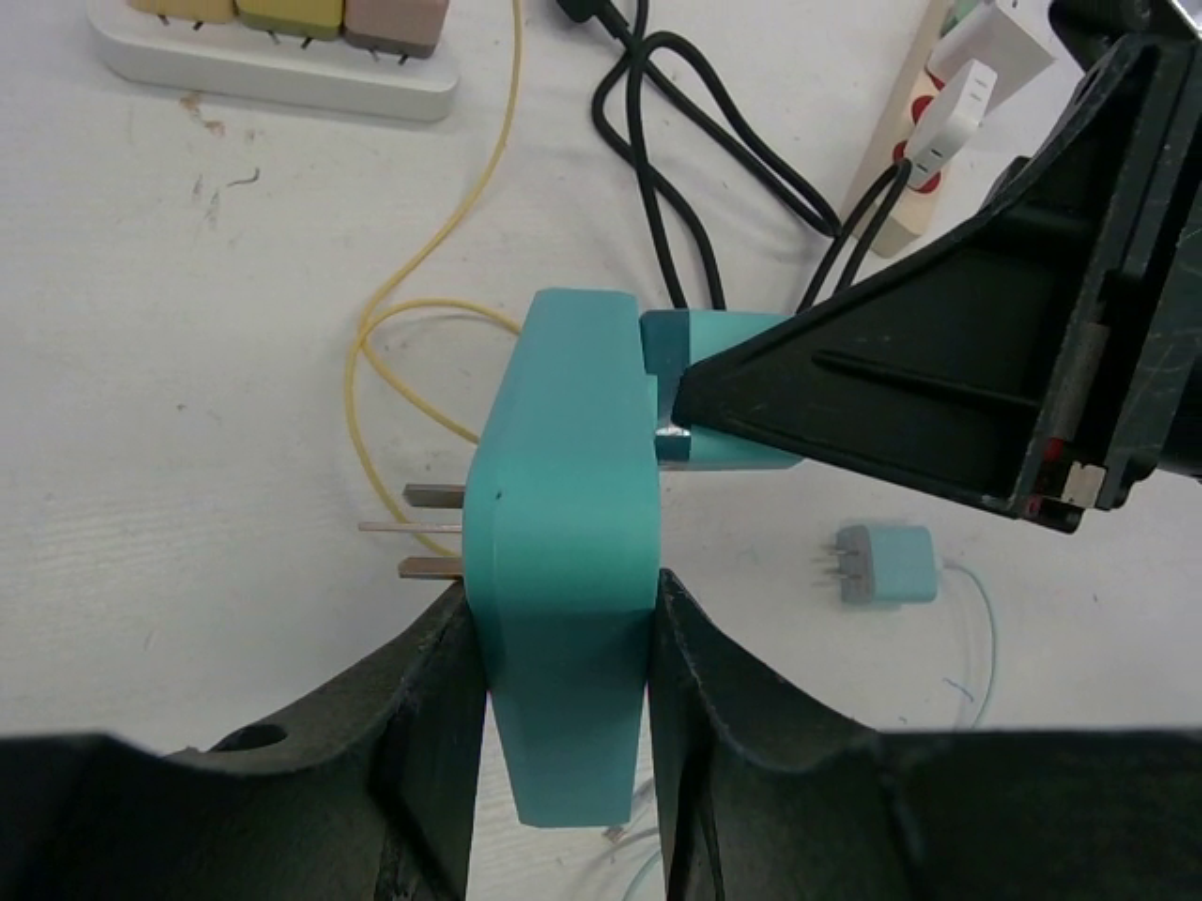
From the image, the width of the plug near (x=887, y=562) is estimated at 5.1 cm.
The image puts the plug near (x=887, y=562) at a depth of 38.1 cm.
